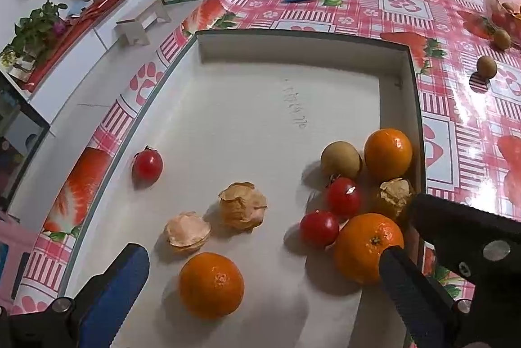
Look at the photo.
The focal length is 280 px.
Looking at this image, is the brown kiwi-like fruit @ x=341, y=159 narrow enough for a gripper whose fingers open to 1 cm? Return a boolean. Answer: False
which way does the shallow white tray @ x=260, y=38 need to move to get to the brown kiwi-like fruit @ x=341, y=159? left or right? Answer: right
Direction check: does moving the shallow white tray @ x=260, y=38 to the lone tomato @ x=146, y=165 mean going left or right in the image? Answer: left
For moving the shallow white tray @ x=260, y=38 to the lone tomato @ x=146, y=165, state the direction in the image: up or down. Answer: down
